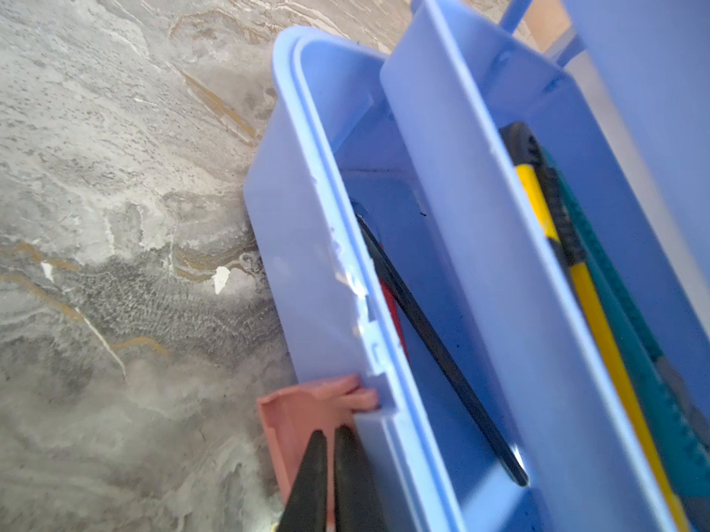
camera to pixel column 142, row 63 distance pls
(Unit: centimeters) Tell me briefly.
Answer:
Roughly 15.1 centimetres from the viewpoint.
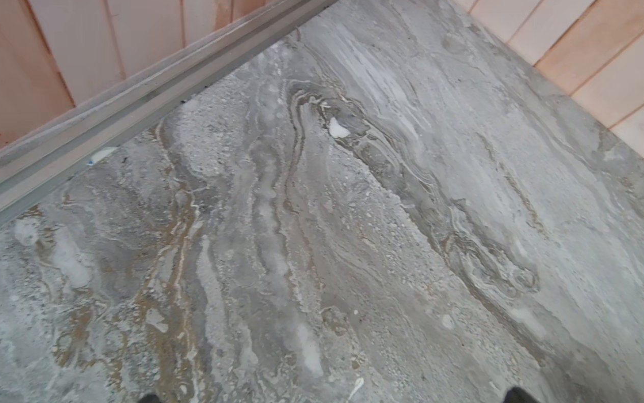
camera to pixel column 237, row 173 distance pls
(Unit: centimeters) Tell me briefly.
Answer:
Roughly 27.2 centimetres from the viewpoint.
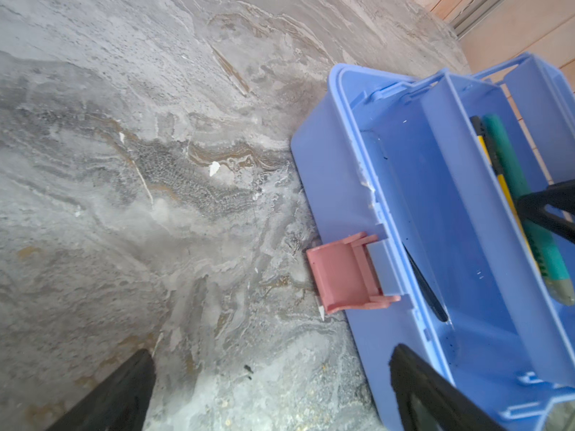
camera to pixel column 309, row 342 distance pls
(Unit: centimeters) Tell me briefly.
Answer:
Roughly 18.3 centimetres from the viewpoint.
